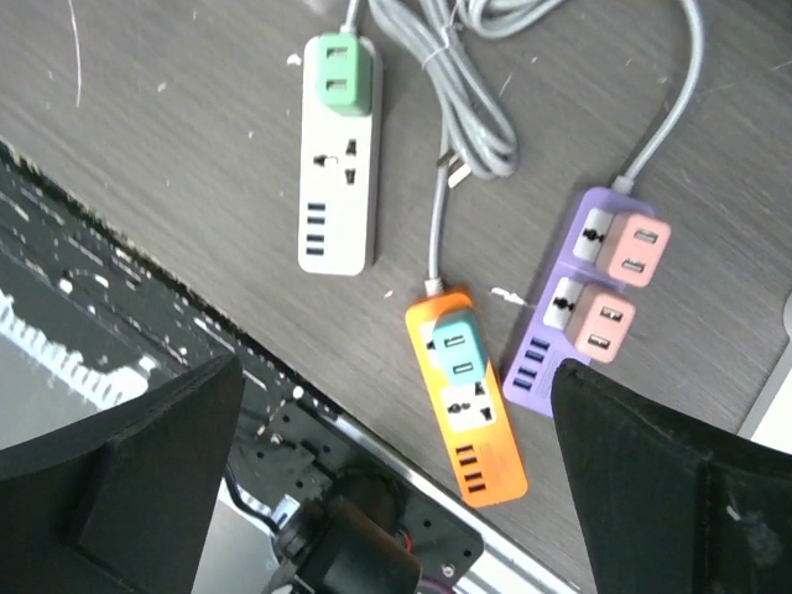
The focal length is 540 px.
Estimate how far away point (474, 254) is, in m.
0.39
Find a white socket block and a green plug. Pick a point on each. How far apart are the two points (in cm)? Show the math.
White socket block: pixel (338, 136), depth ~ 36.3 cm
Green plug: pixel (345, 61), depth ~ 30.9 cm
Difference in the image plane ~ 2.9 cm
Depth difference = 36.3 - 30.9 = 5.4 cm
Distance = sqrt(difference in the image plane**2 + depth difference**2) = sqrt(2.9**2 + 5.4**2) = 6.1 cm
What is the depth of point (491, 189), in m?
0.38
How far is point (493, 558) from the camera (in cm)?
43.4
